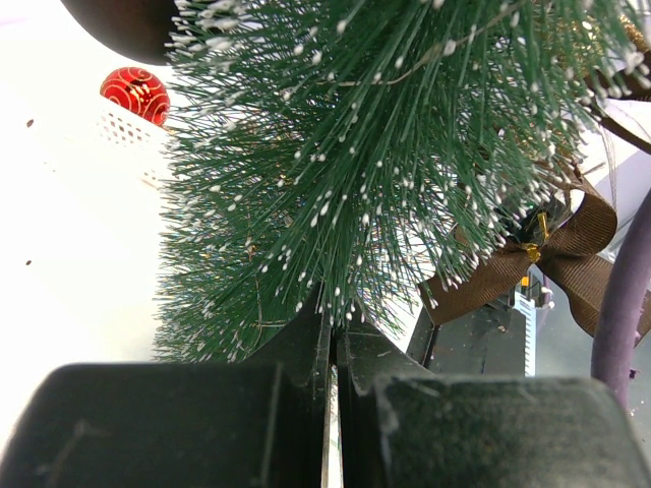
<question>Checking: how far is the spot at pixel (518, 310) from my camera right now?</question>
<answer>54.7 centimetres</answer>
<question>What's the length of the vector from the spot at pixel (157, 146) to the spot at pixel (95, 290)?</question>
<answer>19.5 centimetres</answer>
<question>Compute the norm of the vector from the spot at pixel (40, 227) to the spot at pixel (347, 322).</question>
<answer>38.9 centimetres</answer>
